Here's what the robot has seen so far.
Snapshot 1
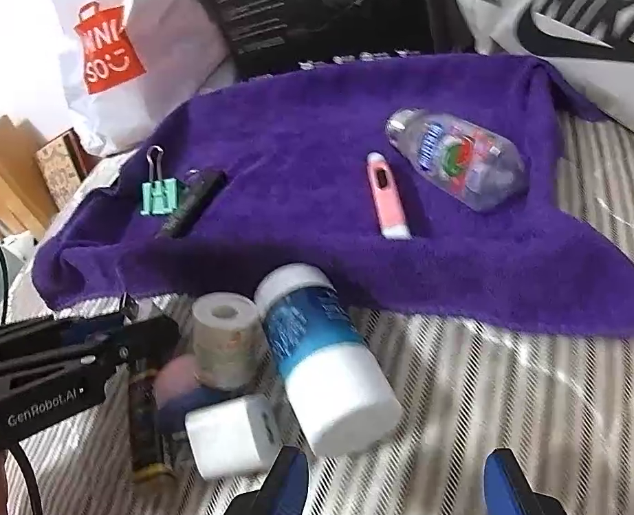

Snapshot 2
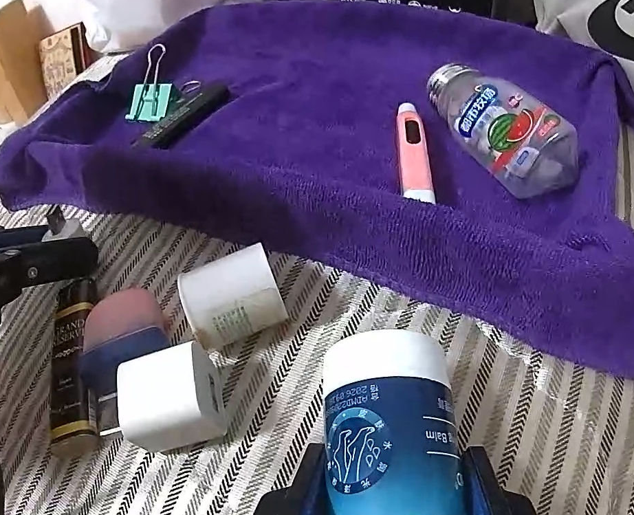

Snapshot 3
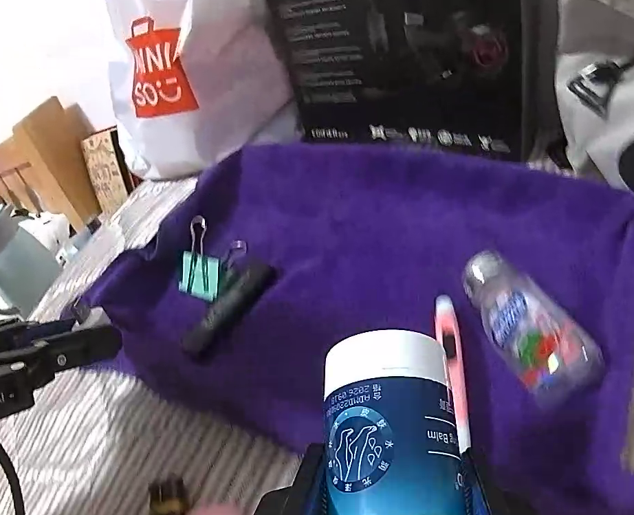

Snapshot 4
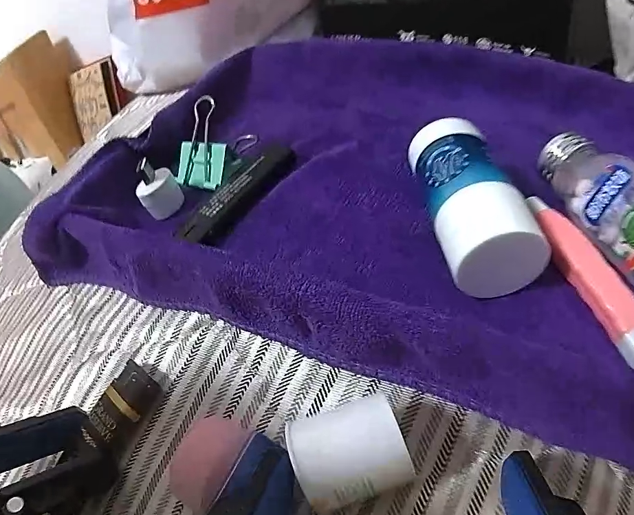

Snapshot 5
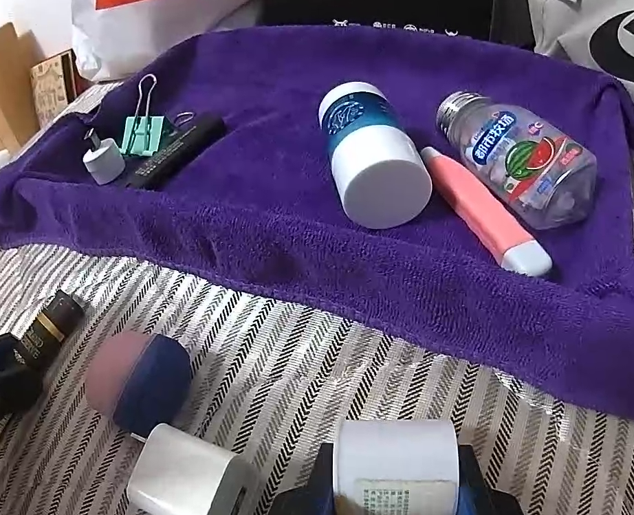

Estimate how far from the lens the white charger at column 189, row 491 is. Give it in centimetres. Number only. 9.4
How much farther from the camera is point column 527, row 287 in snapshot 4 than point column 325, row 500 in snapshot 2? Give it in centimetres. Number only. 5.9
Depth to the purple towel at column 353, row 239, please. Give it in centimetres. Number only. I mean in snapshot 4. 18.4
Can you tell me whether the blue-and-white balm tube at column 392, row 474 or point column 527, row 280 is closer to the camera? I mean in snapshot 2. blue-and-white balm tube at column 392, row 474
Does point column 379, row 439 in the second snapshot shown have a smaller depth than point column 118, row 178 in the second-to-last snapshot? yes
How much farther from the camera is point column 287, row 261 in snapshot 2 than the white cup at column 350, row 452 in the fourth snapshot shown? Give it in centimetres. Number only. 6.8
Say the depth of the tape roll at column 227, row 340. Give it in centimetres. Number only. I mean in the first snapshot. 16.6
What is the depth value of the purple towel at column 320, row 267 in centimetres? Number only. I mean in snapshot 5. 13.7
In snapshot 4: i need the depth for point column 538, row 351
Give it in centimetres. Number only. 9.5
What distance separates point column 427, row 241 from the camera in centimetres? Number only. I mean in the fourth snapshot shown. 17.4
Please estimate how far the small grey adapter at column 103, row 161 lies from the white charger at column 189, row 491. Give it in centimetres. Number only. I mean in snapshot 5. 21.0
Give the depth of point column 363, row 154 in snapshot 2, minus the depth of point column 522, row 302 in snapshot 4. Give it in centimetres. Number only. 5.8
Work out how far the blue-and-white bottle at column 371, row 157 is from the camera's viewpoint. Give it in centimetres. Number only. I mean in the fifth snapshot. 15.4
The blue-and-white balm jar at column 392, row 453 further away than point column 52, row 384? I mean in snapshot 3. no
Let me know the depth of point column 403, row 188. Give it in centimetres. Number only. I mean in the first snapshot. 23.7
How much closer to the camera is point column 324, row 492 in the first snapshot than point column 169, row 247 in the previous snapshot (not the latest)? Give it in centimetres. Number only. 2.2
